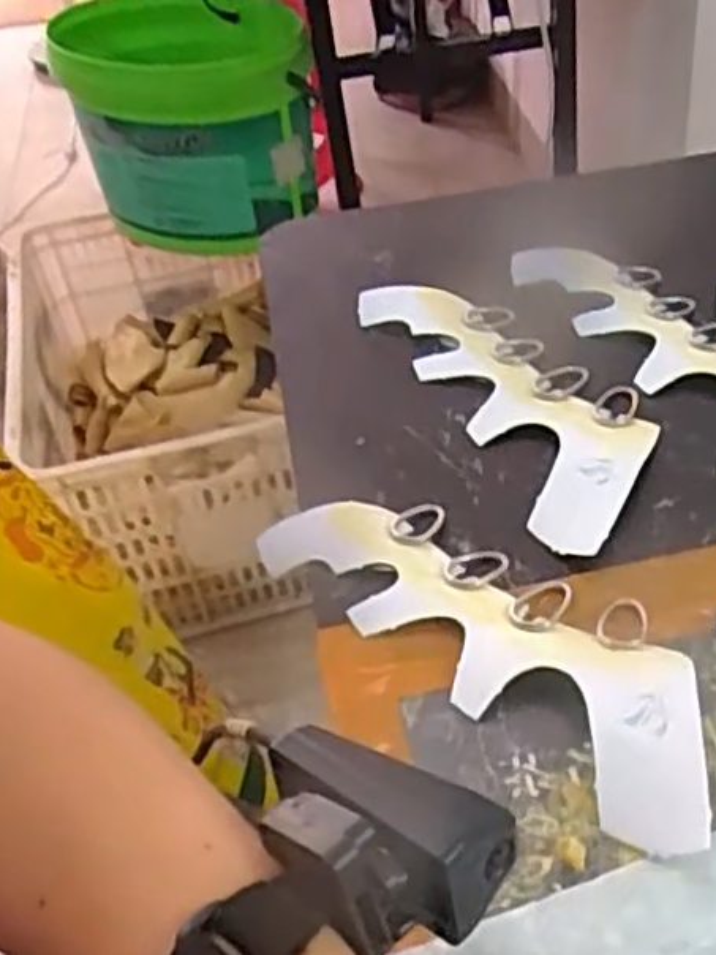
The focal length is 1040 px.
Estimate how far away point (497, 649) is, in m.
0.390
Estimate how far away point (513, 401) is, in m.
0.510
